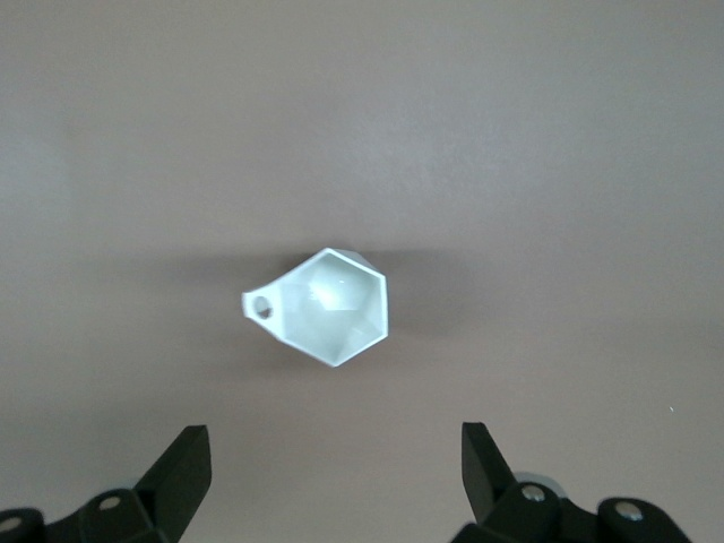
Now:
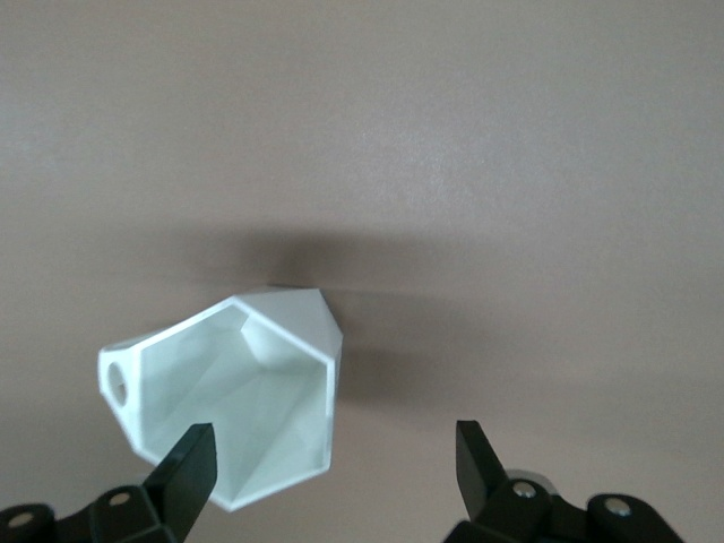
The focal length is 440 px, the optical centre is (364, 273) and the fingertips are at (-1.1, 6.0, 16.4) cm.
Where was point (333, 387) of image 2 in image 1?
[385, 292]
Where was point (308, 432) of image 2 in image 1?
[373, 317]
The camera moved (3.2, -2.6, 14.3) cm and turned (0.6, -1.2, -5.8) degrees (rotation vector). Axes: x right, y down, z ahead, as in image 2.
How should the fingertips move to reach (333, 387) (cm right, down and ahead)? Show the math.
In image 1: (385, 292)
Lens distortion: small
Without the rotation = (385, 292) rotated by (-0.6, 1.2, 5.8) degrees = (392, 299)
Parallax in y = 299 - 387 = -88 px
Pixels from centre = 299 - 273 = 26 px
Depth = (focal length * move down - pixels from centre * move ahead) / parallax = (440 * (-2.6) - 26 * 14.3) / (-88) = (-1144 - 371.8) / (-88) = -1515.8 / (-88) = 17.2 cm
Right of the camera = (x - centre x) * depth / focal length = (333 - 364) * 17.2 / 440 = -1.2 cm
Down from the camera = (y - centre y) * depth / focal length = (387 - 273) * 17.2 / 440 = 4.5 cm
From the fingertips = (right, down, depth) - fingertips = (-1.2, 4.5, 17.2) - (-1.1, 6.0, 16.4) = (-0.1, -1.5, 0.8) cm
Would closing now pinch that exact spot? maybe
